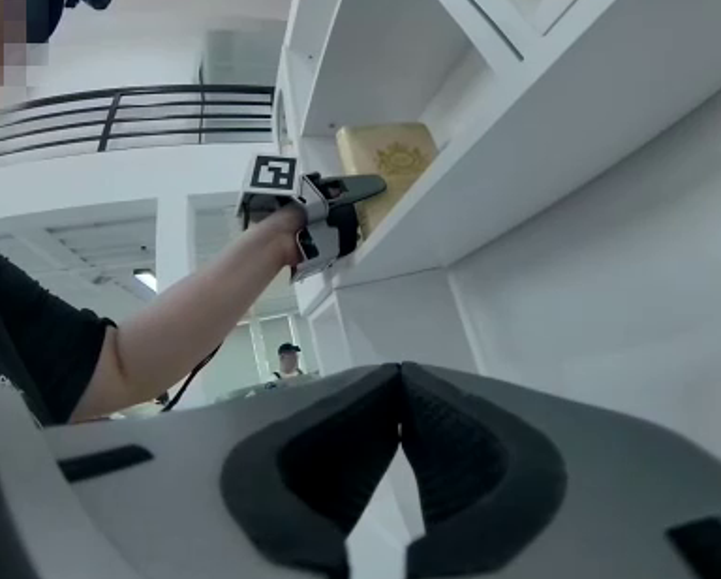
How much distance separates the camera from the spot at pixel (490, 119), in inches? 4.9 in
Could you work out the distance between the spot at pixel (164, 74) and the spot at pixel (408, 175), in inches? 149.9 in
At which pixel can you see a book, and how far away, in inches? (385, 156), 16.1 in
